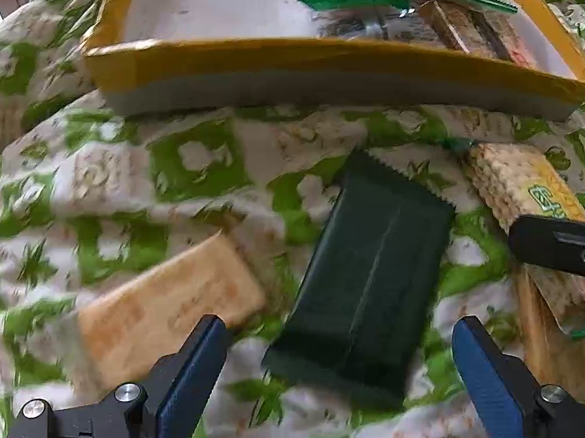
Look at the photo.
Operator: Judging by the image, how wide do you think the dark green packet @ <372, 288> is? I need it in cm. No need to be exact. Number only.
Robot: 5
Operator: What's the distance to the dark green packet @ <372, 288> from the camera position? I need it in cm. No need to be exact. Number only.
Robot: 13
